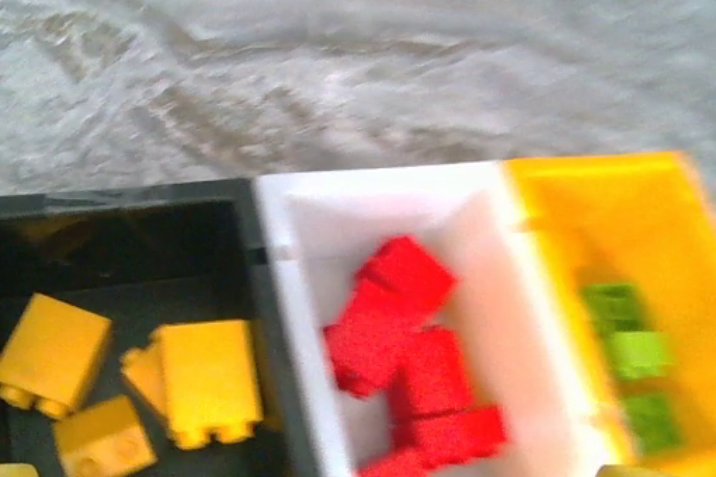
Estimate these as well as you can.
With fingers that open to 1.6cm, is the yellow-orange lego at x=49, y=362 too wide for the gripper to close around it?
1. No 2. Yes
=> 2
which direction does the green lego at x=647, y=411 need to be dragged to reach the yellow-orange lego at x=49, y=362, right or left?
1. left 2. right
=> 1
